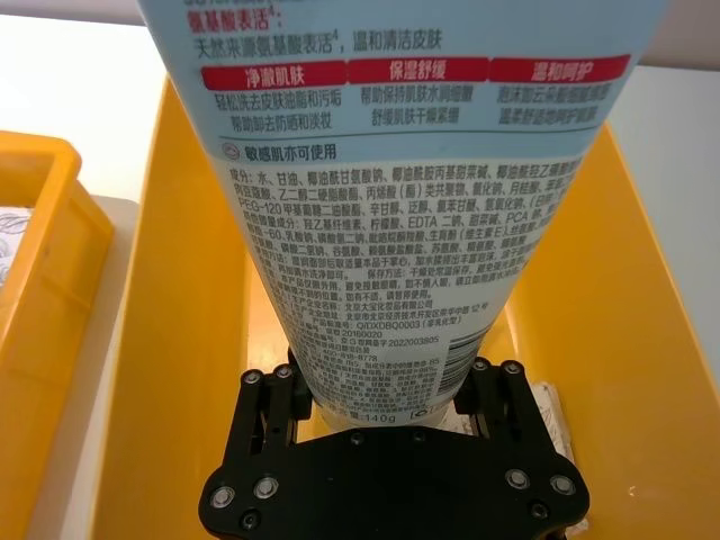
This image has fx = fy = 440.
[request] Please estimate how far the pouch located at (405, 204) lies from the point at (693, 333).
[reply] Roughly 152 mm.
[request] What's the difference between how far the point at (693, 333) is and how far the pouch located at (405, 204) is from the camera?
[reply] Roughly 90 mm.
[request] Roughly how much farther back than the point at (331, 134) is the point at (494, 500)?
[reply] Roughly 37 mm.
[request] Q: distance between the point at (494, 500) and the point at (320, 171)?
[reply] Roughly 85 mm.
